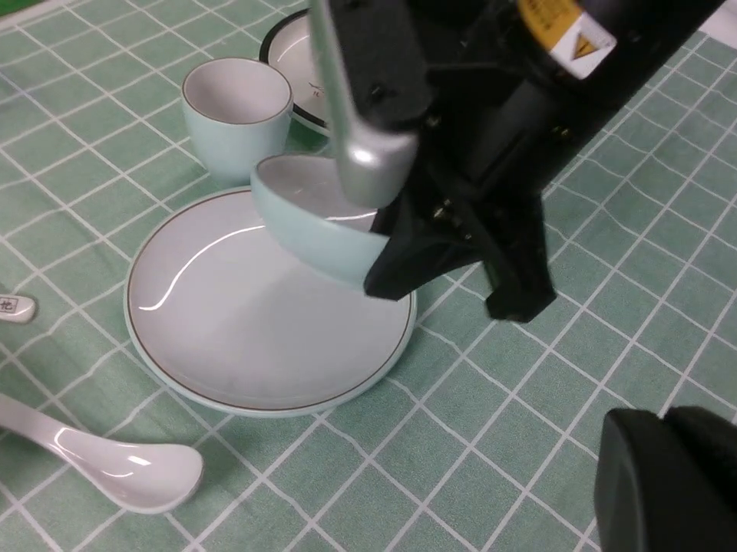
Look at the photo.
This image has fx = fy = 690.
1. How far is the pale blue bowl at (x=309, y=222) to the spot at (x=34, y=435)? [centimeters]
19.5
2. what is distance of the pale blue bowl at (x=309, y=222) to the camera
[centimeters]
31.2
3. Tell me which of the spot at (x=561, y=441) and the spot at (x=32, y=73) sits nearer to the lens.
spot at (x=561, y=441)
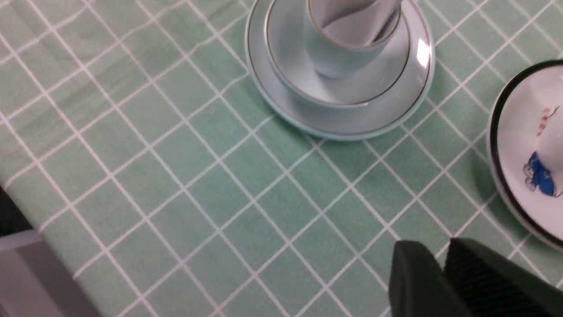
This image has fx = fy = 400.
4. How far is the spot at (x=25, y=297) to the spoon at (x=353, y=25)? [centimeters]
54.5
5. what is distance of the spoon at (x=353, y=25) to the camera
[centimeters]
33.8
